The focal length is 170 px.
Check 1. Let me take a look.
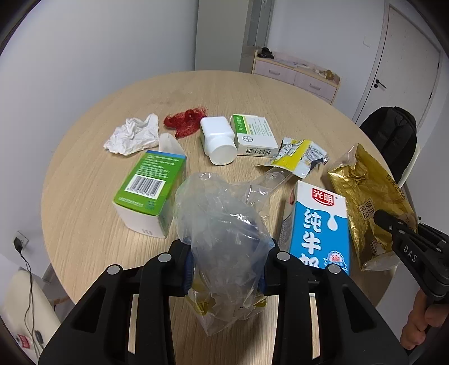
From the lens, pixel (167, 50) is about 86.2 centimetres away.
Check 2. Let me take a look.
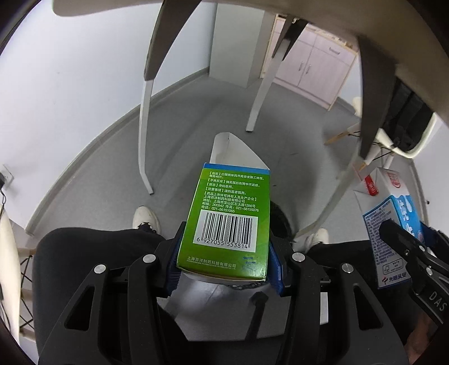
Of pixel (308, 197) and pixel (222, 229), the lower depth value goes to pixel (222, 229).
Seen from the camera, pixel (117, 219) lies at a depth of 64.2 centimetres.
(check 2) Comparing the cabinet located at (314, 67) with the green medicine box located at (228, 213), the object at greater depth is the cabinet.
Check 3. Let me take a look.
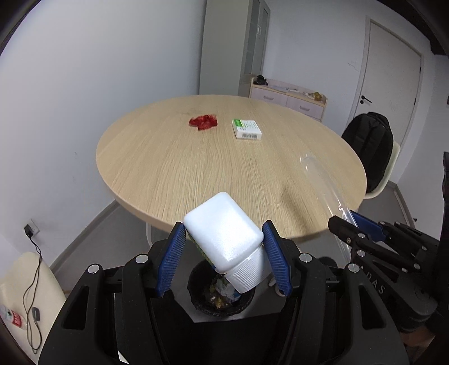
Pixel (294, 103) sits 148.3 centimetres from the camera.
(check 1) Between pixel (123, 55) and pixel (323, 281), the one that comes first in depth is pixel (323, 281).
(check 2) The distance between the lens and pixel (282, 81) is 144.7 centimetres.
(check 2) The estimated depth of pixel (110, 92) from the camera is 70.6 centimetres.
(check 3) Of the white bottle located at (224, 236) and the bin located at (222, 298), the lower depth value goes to the white bottle.
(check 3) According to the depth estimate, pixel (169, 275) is 7.7 centimetres from the camera.
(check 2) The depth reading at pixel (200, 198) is 10.2 centimetres.
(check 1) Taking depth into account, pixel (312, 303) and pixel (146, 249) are 17.5 centimetres apart.
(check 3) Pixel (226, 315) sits 48.7 centimetres from the camera.
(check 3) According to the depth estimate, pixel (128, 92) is 83.4 centimetres from the camera.
